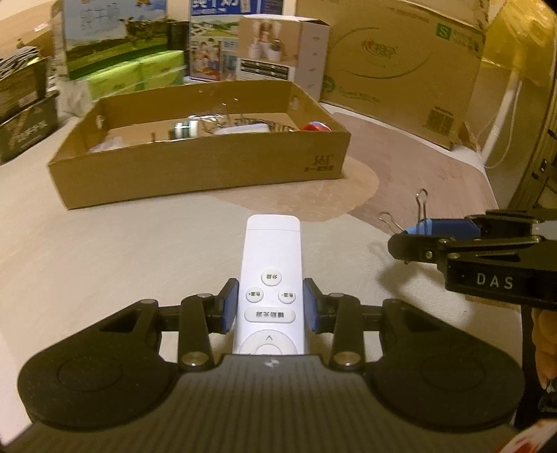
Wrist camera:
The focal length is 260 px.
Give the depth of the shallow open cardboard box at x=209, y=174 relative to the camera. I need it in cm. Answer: 26.1
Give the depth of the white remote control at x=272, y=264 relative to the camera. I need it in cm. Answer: 15.7
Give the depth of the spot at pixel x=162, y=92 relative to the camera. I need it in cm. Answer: 36.3
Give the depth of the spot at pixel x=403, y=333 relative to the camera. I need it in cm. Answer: 6.6
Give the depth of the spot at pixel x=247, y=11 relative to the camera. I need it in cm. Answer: 42.6
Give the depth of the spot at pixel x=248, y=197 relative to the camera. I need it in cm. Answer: 27.4
